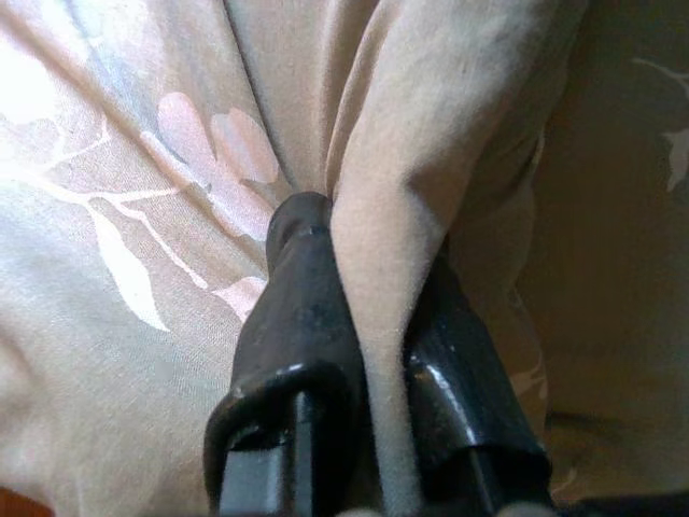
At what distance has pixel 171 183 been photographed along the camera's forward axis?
9.9 cm

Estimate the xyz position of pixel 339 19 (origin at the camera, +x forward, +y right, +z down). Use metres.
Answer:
(0.077, -0.001, -0.041)

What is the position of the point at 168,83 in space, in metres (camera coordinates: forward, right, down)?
(0.099, -0.040, -0.038)

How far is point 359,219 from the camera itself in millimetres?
61

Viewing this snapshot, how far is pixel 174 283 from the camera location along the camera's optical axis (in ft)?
0.308

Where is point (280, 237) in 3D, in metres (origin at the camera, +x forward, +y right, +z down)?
(0.076, -0.011, -0.002)

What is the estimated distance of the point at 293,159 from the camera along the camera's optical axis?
0.310 ft

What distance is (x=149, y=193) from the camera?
0.099 meters

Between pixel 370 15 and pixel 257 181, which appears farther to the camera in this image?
pixel 257 181

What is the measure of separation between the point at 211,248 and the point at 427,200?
0.055m

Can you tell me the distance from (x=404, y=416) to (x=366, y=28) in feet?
0.197

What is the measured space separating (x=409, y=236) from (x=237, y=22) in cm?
6.6

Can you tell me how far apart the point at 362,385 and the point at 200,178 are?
0.214ft

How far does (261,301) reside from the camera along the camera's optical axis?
6.3cm

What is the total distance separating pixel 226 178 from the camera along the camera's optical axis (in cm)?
9.8

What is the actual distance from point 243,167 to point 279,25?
30 mm

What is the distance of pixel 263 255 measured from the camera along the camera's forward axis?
9.4 cm

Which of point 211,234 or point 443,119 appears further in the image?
point 211,234

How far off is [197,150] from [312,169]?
0.093ft

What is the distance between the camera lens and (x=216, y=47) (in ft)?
0.308
